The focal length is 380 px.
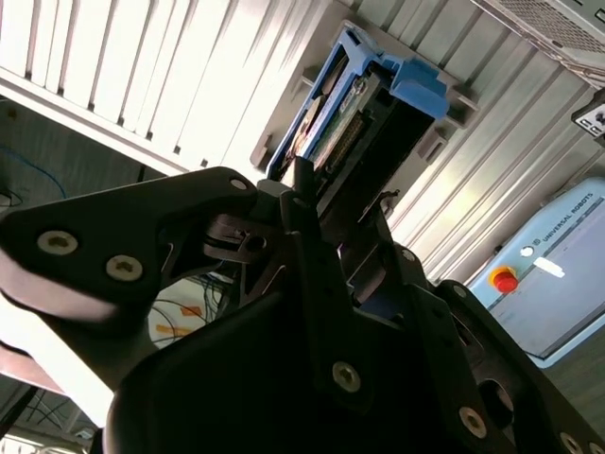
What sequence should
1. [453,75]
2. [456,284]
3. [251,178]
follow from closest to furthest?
[456,284], [453,75], [251,178]

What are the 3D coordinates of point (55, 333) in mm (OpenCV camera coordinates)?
(-44, 19, 66)

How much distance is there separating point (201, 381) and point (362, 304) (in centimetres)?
7.3

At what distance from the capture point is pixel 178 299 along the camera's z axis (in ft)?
5.21

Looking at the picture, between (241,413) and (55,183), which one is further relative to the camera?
(55,183)

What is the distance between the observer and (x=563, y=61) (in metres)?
0.39

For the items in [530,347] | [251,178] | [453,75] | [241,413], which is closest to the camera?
[241,413]

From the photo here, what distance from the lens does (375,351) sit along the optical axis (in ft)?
0.28

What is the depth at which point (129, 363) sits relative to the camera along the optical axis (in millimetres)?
68

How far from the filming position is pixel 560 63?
41.7cm

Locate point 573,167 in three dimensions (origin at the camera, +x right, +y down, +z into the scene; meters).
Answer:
(0.353, -0.074, 0.480)

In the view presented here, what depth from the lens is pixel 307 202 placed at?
0.401 feet

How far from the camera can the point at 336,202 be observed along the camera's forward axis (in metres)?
0.15

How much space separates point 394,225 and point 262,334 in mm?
488

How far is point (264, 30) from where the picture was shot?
0.42 m

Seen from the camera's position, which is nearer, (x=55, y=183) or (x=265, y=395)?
(x=265, y=395)

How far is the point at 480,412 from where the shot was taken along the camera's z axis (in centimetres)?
7.3

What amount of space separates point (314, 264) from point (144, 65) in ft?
1.49

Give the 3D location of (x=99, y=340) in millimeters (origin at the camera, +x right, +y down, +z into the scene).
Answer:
(-37, 21, 69)

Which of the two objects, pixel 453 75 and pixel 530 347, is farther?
pixel 530 347

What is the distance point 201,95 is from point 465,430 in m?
0.47

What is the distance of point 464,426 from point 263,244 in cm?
7.0

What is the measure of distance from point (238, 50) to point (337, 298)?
41.9 cm
